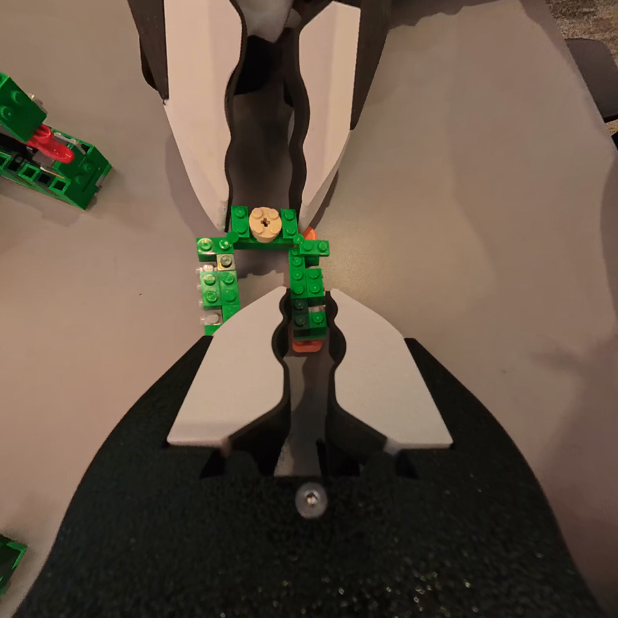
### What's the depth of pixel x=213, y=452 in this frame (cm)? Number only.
6.1

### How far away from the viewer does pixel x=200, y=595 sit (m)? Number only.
0.039

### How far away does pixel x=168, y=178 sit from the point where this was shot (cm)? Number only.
16.6

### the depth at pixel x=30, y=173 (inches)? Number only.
5.7

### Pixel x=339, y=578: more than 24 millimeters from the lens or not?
Yes.

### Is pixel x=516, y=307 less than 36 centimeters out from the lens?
Yes.

